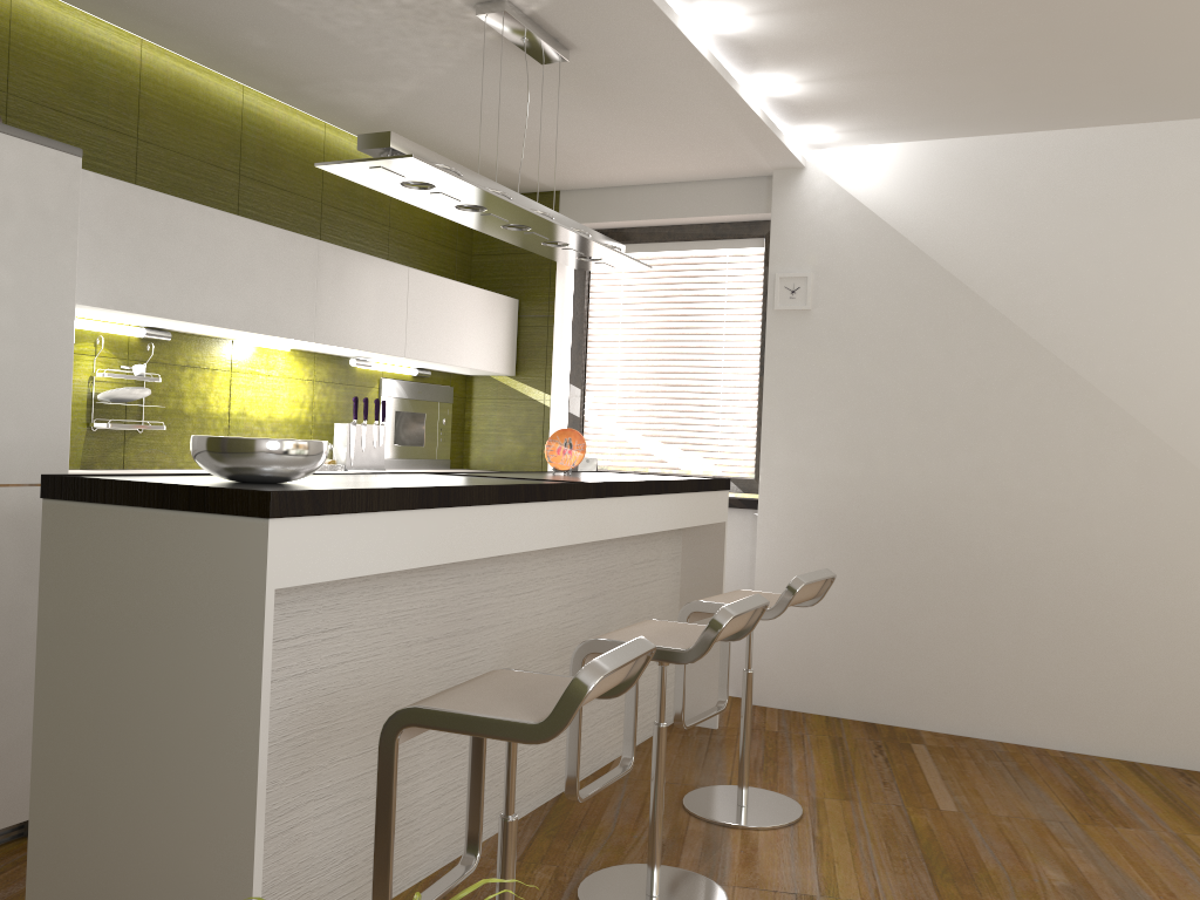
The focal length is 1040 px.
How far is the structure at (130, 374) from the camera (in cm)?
384.3
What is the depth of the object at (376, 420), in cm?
503.4
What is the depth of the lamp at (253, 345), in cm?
452.9
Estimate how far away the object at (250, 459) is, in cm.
247.8
